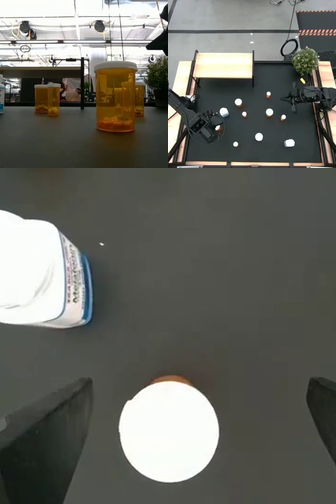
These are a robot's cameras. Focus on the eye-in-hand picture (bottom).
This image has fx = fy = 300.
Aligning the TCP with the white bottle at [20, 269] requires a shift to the left.
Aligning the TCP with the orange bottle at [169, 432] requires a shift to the left.
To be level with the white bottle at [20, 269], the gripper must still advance 2 cm.
